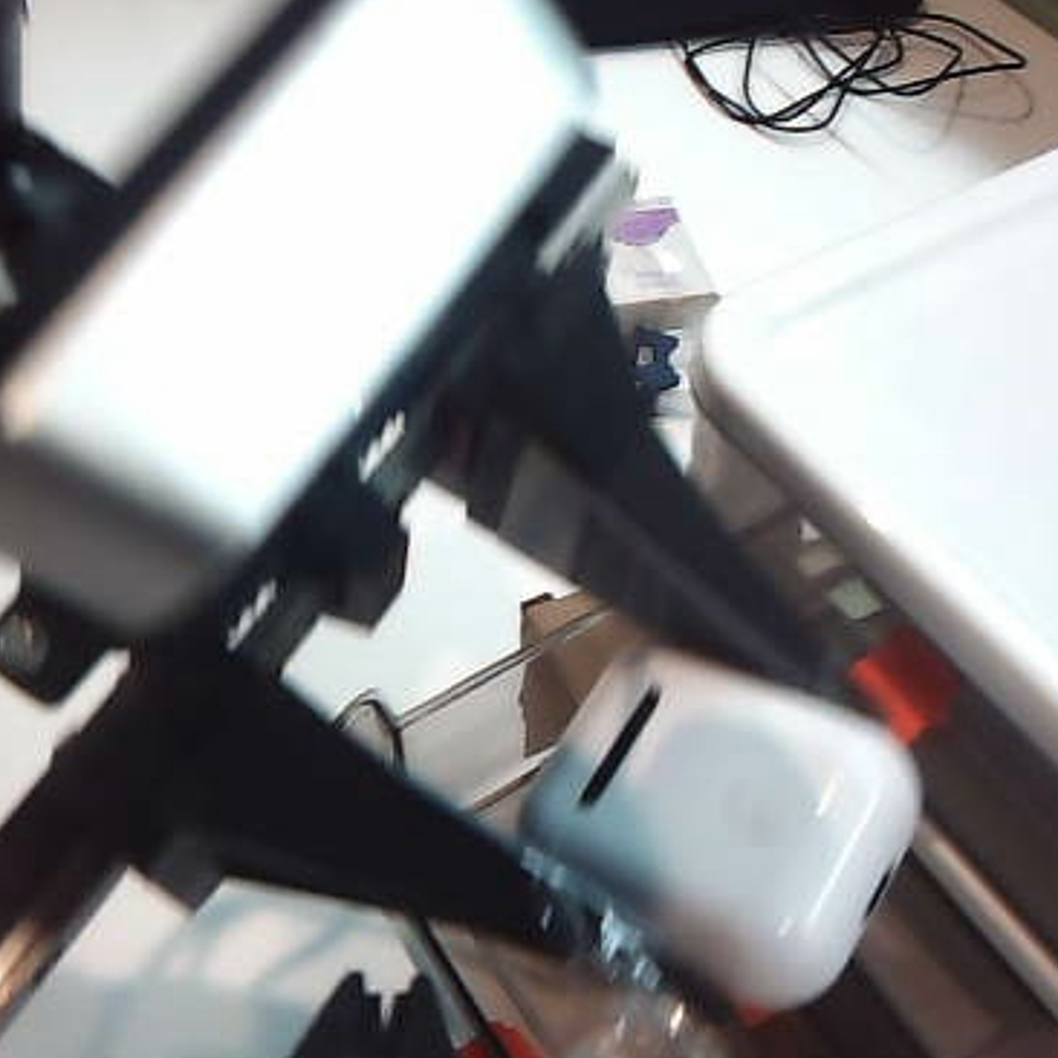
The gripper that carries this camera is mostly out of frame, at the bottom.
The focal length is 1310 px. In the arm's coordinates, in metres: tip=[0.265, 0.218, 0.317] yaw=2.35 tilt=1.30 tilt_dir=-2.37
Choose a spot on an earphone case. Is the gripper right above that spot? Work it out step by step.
Earphone case: at (729, 828)
Where the gripper would land: below the image
Offset right in the image ~ 0.039 m
Offset up in the image ~ 0.054 m
Image right, in the arm's axes = (cos(yaw), sin(yaw)) = (cos(2.35), sin(2.35)) = (-0.703, 0.711)
Image up, in the arm's axes = (-sin(yaw), cos(yaw)) = (-0.711, -0.703)
Move = offset right * image right + offset up * image up = 0.039 * (-0.703, 0.711) + 0.054 * (-0.711, -0.703) = (-0.066, -0.010) m
New position = tip + move = (0.265, 0.218) + (-0.066, -0.010) = (0.199, 0.208) m
Length of the move = sqrt((-0.066)**2 + (-0.010)**2) = 0.067 m
Lined up (within 0.02 m)? 0.067 >= 0.02, so no
